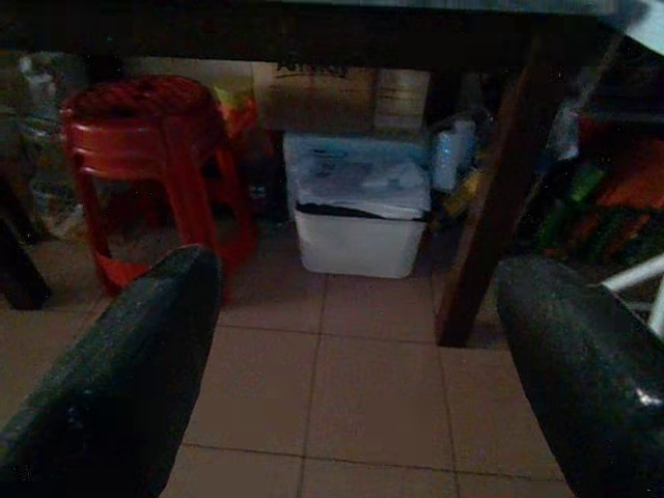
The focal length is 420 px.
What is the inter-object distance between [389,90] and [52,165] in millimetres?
876

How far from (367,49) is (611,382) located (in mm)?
540

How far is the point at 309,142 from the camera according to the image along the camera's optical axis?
1.085 metres

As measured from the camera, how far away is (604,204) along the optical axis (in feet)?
3.179

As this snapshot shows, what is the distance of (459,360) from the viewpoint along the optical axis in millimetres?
928

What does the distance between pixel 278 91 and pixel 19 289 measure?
30.15 inches

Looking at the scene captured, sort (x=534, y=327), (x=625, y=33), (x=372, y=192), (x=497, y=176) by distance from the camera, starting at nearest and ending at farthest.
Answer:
(x=534, y=327) < (x=625, y=33) < (x=497, y=176) < (x=372, y=192)

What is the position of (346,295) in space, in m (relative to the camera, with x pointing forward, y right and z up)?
(1.062, 0.037, -0.131)

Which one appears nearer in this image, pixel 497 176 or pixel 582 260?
pixel 497 176

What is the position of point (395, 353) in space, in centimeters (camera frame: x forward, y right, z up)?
(93.9, 14.4, -24.6)

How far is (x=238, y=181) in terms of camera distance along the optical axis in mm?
1078

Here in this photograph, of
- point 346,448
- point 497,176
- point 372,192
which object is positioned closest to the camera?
point 497,176

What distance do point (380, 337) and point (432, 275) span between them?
0.825 feet

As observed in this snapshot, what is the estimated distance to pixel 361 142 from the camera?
3.478 feet

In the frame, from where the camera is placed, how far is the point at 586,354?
6.7cm

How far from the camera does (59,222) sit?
46.57 inches

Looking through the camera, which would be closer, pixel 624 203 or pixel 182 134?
pixel 182 134

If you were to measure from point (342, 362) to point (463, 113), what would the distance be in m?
0.682

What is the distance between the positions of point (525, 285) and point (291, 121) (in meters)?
1.066

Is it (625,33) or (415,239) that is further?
(415,239)

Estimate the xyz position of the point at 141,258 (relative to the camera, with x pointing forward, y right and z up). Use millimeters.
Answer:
(1133, -512, -43)

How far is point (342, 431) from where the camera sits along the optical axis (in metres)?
0.816

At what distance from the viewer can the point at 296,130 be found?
110.6 centimetres
